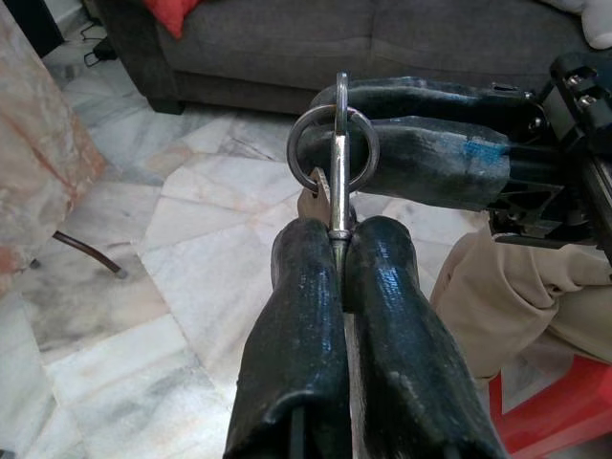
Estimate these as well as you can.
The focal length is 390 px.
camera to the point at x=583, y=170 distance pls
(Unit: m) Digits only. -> 0.12
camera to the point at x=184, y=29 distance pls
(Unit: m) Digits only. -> 1.25
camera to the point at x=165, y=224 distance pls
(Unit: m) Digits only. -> 1.23
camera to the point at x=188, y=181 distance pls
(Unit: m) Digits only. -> 1.34
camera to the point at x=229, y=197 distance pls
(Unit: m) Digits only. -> 1.29
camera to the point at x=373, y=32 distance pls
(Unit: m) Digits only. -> 1.20
